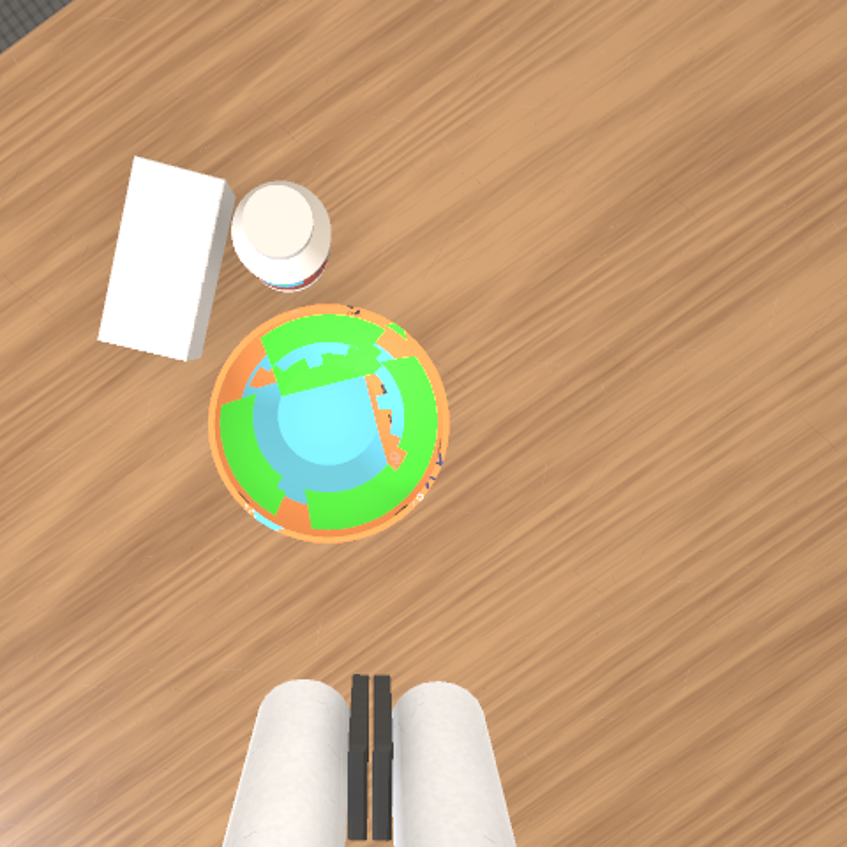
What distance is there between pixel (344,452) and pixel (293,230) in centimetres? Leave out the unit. 15
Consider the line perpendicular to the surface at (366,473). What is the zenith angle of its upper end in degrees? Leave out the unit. 49
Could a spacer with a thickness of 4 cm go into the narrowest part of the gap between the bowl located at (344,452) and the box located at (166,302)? No
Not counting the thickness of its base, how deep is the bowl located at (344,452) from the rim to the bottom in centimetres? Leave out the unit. 5
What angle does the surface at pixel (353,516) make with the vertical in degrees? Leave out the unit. 25
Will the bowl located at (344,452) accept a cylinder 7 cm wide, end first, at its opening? Yes
